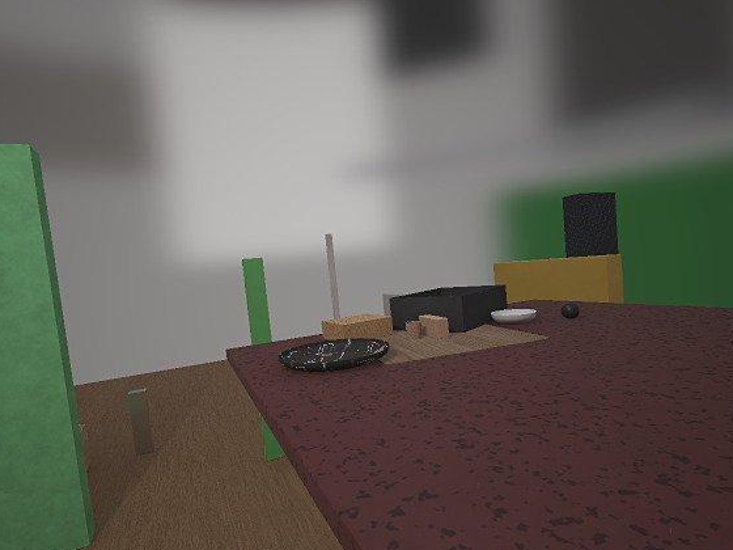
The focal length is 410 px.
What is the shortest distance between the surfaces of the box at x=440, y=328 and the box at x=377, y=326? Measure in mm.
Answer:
69
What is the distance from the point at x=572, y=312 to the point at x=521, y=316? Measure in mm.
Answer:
127
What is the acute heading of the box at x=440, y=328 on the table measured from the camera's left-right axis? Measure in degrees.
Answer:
71
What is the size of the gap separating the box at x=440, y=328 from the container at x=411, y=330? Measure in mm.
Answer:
16
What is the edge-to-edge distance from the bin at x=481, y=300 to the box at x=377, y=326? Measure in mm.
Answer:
33
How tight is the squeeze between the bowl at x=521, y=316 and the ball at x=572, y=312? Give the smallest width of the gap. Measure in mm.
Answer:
60
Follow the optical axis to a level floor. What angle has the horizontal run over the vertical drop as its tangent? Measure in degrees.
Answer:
89
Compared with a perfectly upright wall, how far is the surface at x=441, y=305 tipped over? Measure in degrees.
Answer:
0
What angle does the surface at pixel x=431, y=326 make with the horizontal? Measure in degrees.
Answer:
89
